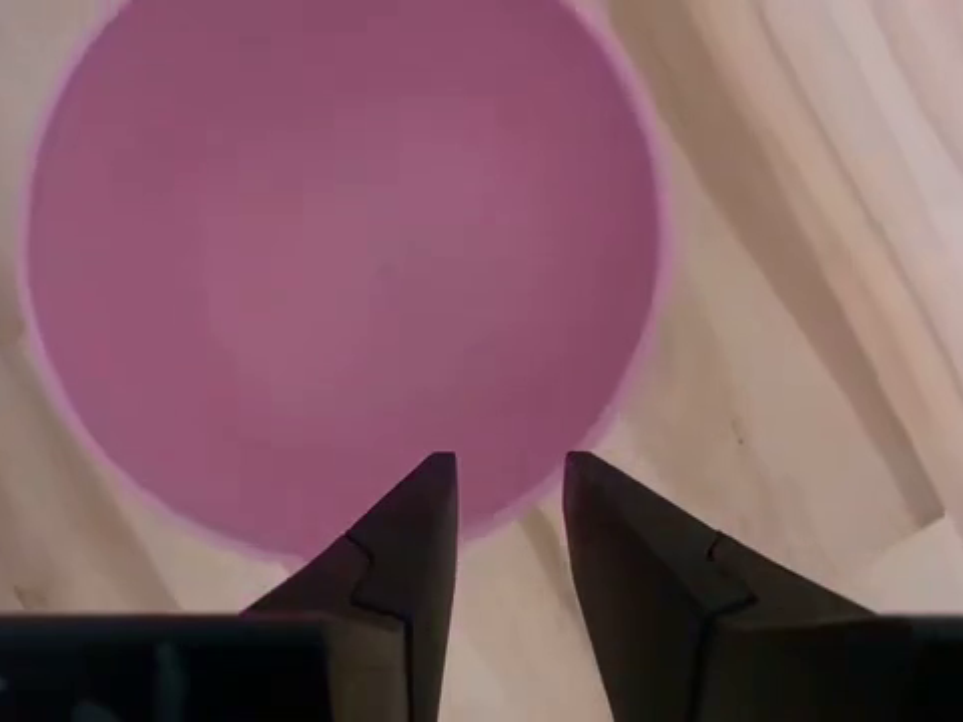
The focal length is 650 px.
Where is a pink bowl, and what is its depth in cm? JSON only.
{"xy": [350, 229], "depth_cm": 22.4}
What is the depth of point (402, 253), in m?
0.23
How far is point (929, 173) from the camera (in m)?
0.24
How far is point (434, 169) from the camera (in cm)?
22.2
